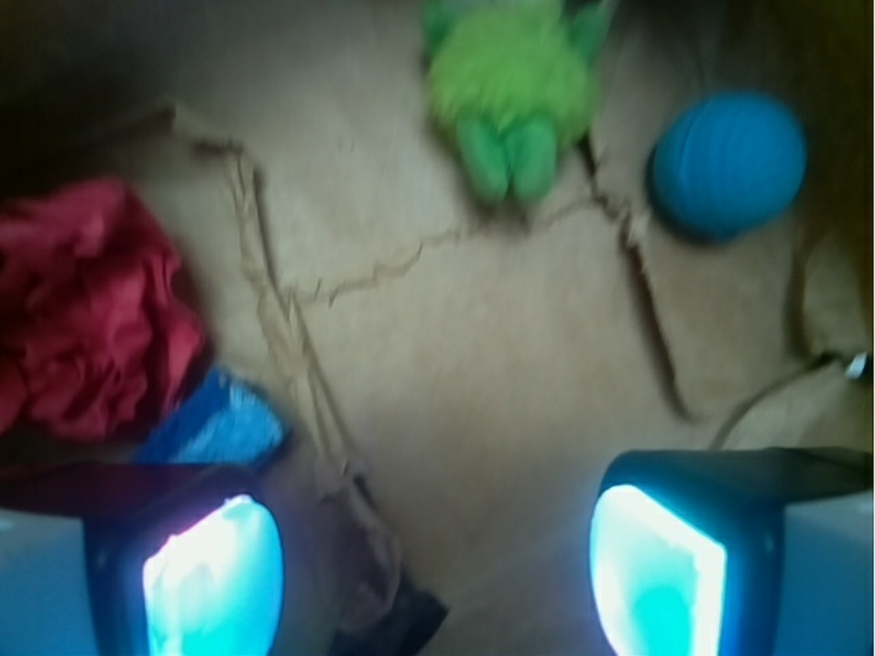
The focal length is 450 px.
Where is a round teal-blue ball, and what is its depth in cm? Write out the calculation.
Position in the image: (725, 163)
Endpoints: (651, 202), (801, 127)
Apparent size = √((801 − 651)² + (202 − 127)²) = 168 px
Actual size ≈ 4.5 cm
Depth = focal length × actual size / apparent size = 450 × 4.5 / 168 = 12.1 cm
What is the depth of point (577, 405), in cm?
13.8
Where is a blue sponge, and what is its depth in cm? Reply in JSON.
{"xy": [220, 424], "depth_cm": 9.4}
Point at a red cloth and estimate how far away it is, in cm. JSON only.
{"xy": [84, 321], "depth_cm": 8.4}
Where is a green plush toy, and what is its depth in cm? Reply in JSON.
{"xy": [513, 89], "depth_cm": 10.8}
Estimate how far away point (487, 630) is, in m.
0.132
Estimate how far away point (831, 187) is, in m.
0.133
